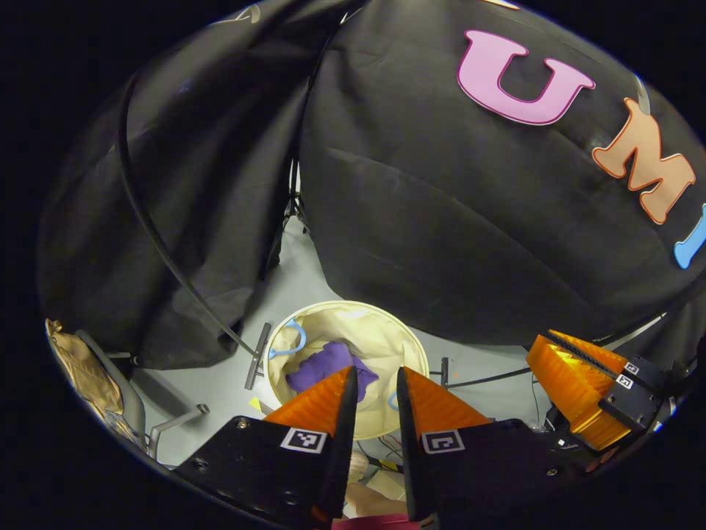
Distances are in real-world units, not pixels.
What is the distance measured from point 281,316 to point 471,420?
690 millimetres

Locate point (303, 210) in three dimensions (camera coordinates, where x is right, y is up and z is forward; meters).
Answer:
(-0.164, 0.197, 0.733)

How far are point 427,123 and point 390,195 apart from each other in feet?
0.77

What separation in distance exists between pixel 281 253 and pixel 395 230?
414 millimetres

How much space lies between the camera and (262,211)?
57.9 cm

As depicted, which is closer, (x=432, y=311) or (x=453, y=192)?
(x=453, y=192)

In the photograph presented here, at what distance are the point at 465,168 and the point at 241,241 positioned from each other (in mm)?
598

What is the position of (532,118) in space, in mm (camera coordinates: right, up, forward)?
(382, 381, 304)

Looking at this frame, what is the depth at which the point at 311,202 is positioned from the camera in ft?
2.29

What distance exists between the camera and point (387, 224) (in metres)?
0.64

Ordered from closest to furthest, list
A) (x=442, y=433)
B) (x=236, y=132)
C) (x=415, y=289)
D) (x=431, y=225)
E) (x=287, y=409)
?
(x=442, y=433)
(x=287, y=409)
(x=236, y=132)
(x=431, y=225)
(x=415, y=289)

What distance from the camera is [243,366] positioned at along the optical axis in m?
0.58

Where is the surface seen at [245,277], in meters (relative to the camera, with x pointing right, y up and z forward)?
(-0.310, -0.040, 0.629)

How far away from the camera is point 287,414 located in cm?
8.8

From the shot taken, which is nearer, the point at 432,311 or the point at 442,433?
the point at 442,433

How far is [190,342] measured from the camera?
52.4 cm

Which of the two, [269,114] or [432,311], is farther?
[432,311]

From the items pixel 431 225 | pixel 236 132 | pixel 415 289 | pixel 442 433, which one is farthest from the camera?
pixel 415 289

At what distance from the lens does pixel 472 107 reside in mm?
361

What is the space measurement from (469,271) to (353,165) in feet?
1.57

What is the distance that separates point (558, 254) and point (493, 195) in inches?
11.48

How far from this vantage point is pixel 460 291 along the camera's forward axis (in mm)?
698

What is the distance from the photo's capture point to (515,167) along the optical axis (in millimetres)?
403
